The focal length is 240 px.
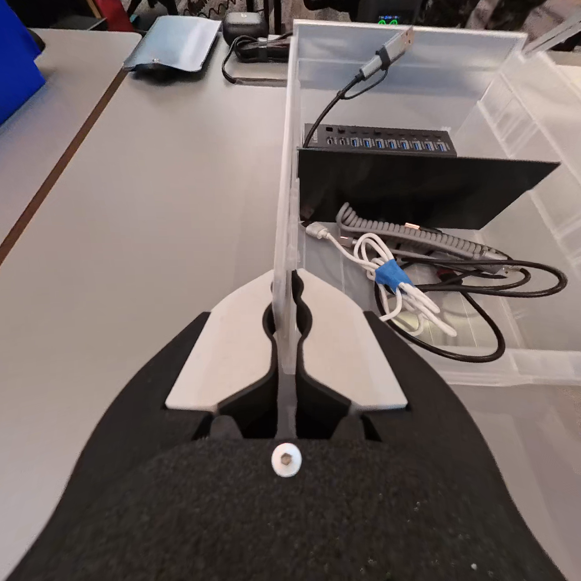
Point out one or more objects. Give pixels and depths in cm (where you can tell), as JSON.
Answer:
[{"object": "grey coiled cable", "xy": [408, 235]}, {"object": "blue-grey pouch", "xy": [176, 44], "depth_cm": 37.9}, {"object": "black panel", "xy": [408, 188], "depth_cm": 20.2}, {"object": "grey table", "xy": [157, 220], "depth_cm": 24.4}, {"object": "black cable", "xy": [474, 358]}, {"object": "clear plastic bin", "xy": [408, 53]}]

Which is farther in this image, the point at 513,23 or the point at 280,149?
the point at 513,23

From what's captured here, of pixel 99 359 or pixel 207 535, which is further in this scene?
pixel 99 359

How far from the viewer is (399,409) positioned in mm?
62

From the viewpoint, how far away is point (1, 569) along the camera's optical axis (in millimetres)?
132

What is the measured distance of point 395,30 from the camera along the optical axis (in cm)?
21.9

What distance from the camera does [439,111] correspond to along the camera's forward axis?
27.3 cm

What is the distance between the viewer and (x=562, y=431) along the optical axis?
0.551 ft

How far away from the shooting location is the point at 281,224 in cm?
11.6

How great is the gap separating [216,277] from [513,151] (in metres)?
0.289

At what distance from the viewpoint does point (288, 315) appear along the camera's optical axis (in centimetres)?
12.4

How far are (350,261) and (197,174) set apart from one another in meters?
0.198

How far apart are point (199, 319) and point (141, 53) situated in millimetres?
481

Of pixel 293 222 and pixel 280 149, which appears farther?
pixel 280 149

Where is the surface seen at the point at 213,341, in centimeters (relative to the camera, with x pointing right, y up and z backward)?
(-2.6, -1.7, -8.1)

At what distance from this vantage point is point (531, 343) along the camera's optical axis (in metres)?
0.189

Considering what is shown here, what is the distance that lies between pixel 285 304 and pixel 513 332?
0.671 feet

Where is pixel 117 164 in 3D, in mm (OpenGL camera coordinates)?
(-198, 144, -279)
